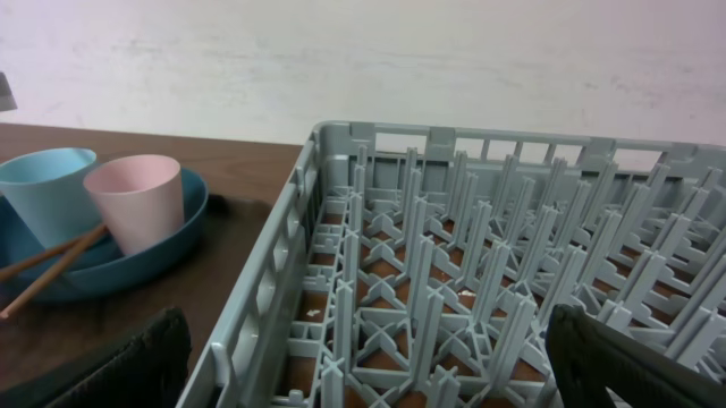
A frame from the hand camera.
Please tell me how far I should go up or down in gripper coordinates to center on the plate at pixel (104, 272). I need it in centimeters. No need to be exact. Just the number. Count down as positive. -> 10
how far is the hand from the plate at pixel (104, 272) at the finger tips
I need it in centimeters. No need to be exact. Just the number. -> 27
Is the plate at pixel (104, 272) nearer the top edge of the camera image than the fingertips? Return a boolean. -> True
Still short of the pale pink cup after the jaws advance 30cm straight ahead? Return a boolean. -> False
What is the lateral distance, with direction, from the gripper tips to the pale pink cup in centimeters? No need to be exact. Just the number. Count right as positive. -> -18
